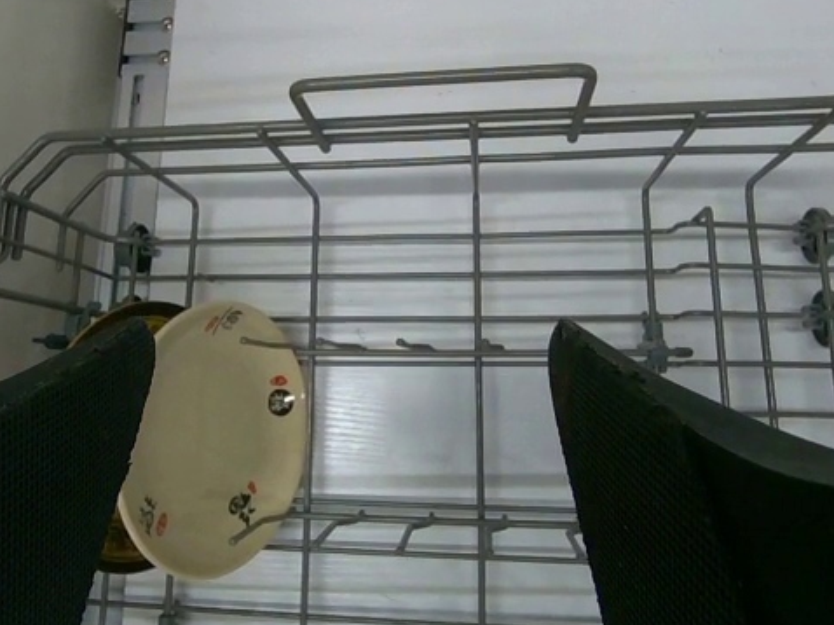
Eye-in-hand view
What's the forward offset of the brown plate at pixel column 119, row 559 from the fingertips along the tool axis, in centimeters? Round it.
2 centimeters ahead.
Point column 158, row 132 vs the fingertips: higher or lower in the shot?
In the shot, point column 158, row 132 appears higher than the fingertips.
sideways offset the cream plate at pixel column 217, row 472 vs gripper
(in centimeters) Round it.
About 9 centimeters left, I think.
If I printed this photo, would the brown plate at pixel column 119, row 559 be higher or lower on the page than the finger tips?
In the photo, the brown plate at pixel column 119, row 559 appears lower than the finger tips.
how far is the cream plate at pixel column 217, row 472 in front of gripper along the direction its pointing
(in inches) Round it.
That'd be 3 inches.
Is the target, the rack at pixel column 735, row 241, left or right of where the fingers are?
Right, as far as I can tell.
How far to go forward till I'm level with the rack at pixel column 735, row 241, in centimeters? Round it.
Approx. 22 centimeters.
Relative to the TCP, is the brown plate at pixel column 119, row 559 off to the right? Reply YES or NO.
NO
